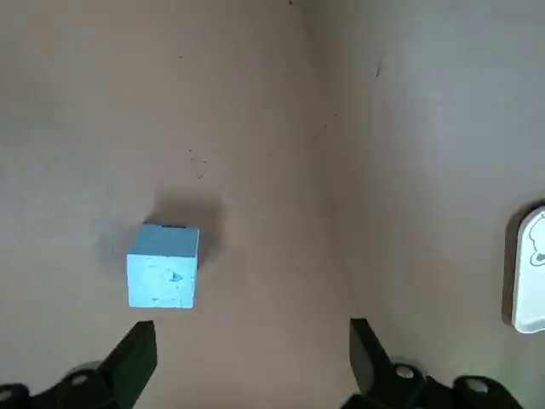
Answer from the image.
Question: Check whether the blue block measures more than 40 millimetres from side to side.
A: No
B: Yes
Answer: B

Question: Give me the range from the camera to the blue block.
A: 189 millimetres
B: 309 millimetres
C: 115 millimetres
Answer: B

